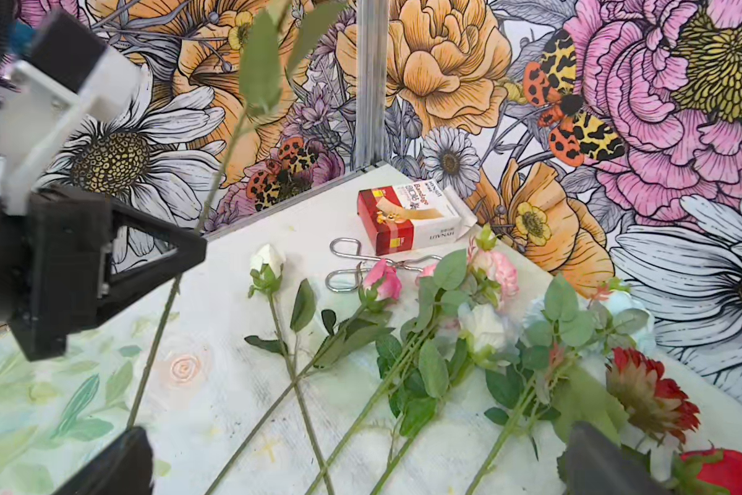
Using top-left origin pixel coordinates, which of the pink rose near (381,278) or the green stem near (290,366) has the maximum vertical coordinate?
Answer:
The green stem
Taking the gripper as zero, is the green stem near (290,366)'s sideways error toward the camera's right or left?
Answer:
Left
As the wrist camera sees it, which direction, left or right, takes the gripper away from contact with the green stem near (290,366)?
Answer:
Right
